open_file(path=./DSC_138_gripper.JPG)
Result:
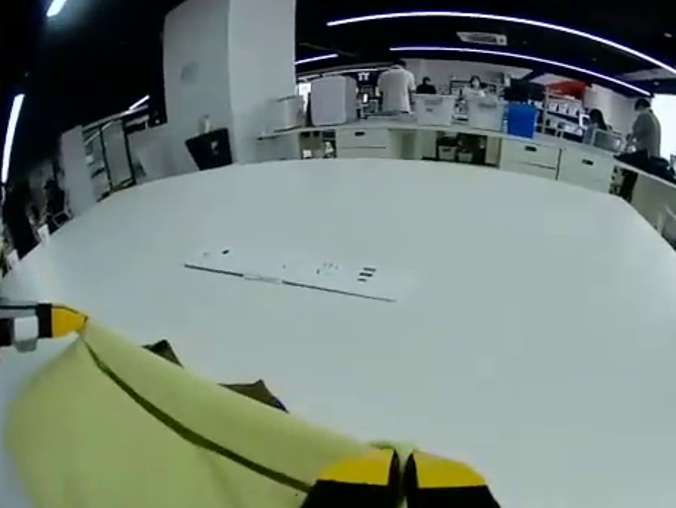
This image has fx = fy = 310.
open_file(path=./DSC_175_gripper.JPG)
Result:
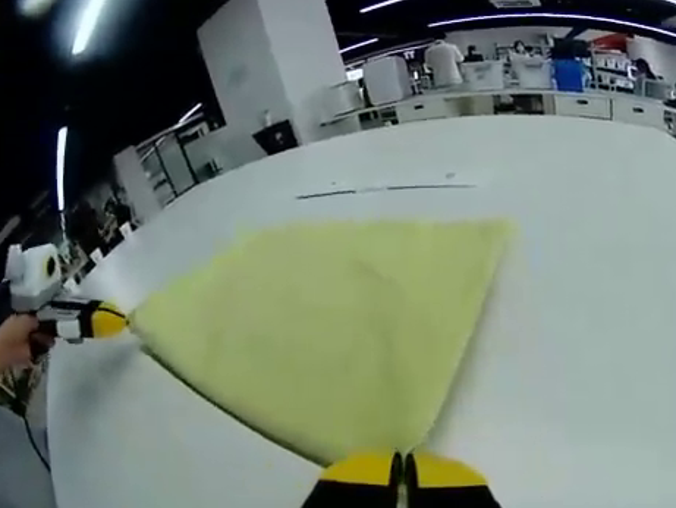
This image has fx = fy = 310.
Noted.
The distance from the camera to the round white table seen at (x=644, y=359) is 9.2 centimeters.
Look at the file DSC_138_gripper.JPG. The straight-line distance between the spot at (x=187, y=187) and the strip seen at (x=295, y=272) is 78.9 centimeters.
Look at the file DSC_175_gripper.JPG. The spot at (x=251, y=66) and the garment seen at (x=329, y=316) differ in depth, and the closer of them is the garment seen at (x=329, y=316).
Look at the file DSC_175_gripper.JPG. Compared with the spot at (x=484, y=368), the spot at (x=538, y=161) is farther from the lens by 22.8 centimeters.
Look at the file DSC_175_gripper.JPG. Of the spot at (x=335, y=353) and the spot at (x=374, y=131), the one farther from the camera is the spot at (x=374, y=131).
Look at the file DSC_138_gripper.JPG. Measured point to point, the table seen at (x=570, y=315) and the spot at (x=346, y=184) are 49.3 centimeters apart.
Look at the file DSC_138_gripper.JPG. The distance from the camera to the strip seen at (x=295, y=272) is 32.6 centimeters.
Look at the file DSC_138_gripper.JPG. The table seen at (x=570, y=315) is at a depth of 21.1 centimeters.
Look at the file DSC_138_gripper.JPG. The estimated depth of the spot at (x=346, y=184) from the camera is 62.5 centimeters.
